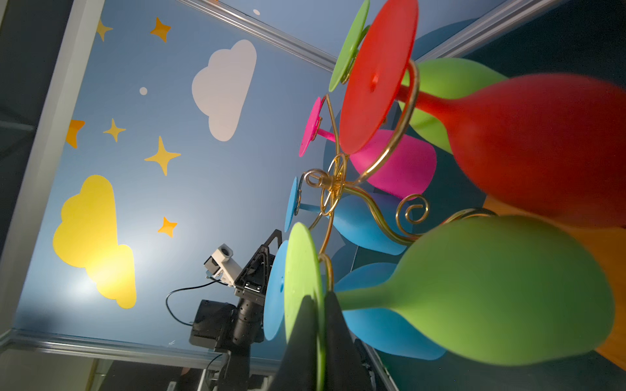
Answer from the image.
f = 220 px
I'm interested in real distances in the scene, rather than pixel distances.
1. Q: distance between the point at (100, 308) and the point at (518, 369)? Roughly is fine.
~40 in.
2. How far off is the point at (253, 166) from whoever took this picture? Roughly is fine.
~29 in.
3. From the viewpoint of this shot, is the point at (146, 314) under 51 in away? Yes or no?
Yes.
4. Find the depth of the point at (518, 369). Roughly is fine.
~11 in.
